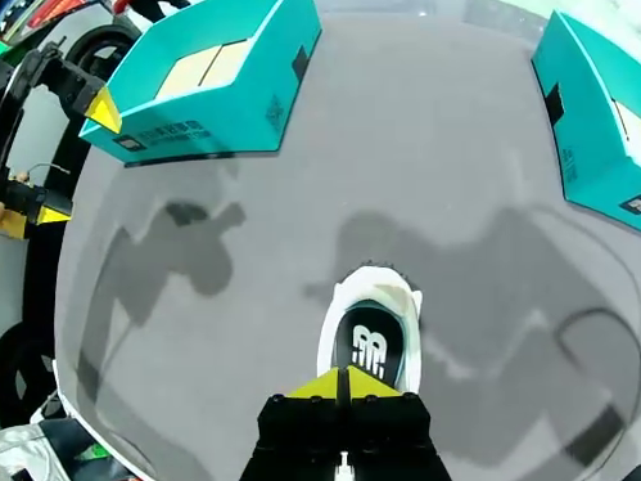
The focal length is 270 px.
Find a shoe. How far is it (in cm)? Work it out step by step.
Position in the image: (370, 333)
Edges: (327, 315), (419, 334)
Apparent size = √((419 - 327)² + (334 - 315)²) = 94 px
Actual size ≈ 7.4 cm
Depth = focal length · actual size / apparent size = 270 · 7.4 / 94 = 21.3 cm
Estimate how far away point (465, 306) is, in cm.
28.2
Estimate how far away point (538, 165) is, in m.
0.28
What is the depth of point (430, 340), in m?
0.28
